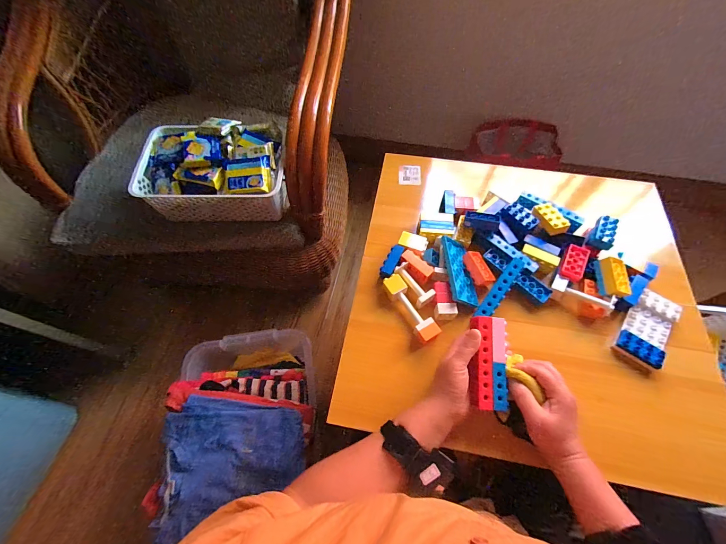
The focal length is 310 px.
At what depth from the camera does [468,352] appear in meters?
0.433

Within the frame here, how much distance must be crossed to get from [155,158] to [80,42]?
15.69 inches

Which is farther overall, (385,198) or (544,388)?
(385,198)

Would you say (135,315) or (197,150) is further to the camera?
(135,315)

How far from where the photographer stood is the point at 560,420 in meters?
0.380

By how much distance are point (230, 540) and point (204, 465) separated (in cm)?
43.9

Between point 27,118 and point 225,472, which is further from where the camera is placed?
point 27,118

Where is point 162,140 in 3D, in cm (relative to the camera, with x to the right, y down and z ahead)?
(-45.3, -29.6, 68.8)

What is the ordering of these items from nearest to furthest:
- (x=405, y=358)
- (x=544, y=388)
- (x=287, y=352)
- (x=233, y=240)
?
(x=544, y=388)
(x=405, y=358)
(x=233, y=240)
(x=287, y=352)

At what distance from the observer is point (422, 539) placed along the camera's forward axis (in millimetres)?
231

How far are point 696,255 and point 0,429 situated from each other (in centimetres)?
186.9

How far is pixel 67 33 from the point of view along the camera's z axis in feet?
2.404

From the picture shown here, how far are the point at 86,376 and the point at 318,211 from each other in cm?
82.9

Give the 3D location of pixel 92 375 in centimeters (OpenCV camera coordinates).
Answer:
(-79.0, 30.2, 89.1)

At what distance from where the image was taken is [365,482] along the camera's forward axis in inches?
14.53

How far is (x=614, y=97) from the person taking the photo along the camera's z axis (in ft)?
3.651

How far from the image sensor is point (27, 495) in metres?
0.787

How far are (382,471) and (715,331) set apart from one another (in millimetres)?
797

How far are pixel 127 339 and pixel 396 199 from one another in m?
0.989

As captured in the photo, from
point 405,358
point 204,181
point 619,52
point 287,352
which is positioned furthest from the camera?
point 619,52

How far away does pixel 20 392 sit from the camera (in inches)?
28.61

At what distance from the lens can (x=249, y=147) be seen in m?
0.657

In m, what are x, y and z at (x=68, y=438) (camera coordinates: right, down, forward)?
(-0.829, 0.469, 0.859)
